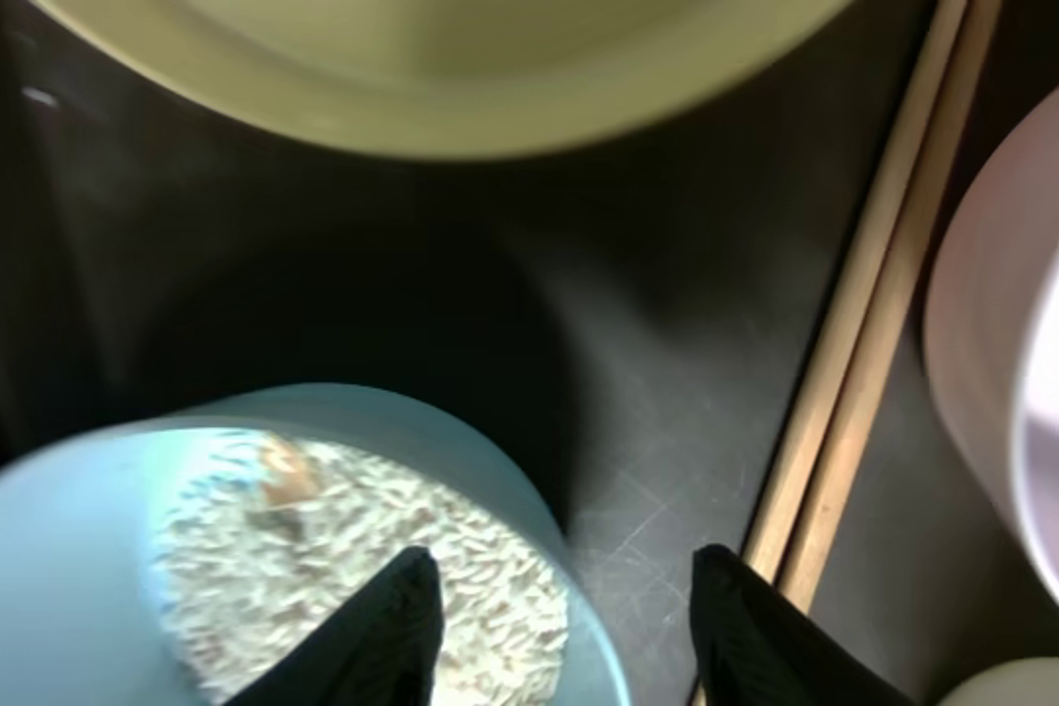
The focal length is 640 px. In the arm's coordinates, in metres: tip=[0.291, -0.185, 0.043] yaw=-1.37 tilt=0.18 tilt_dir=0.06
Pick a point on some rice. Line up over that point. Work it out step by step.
Rice: at (259, 567)
Where the gripper would land: (549, 448)
Offset right in the picture ≈ -0.063 m
Offset up in the picture ≈ -0.025 m
Picture right, in the arm's axes = (cos(yaw), sin(yaw)) = (cos(-1.37), sin(-1.37)) = (0.199, -0.980)
Picture up, in the arm's axes = (-sin(yaw), cos(yaw)) = (0.980, 0.199)
Move = offset right × picture right + offset up × picture up = -0.063 × (0.199, -0.980) + (-0.025) × (0.980, 0.199) = (-0.037, 0.057) m
New position = tip + move = (0.291, -0.185) + (-0.037, 0.057) = (0.254, -0.128) m
Length of the move = √((-0.037)² + 0.057²) = 0.068 m
Already lined up (within 0.02 m)? 0.068 ≥ 0.02, so no
